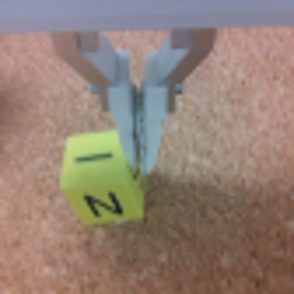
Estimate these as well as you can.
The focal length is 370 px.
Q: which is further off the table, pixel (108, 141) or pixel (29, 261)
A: pixel (108, 141)
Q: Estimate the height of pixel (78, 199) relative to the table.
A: 2.5 centimeters
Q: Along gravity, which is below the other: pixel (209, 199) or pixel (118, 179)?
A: pixel (209, 199)
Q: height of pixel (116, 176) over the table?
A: 3.6 centimeters
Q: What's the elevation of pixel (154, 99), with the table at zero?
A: 3.0 centimeters
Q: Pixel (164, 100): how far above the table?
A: 2.7 centimeters
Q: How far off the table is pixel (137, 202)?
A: 1.6 centimeters
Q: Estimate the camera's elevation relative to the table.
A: 17.1 centimeters
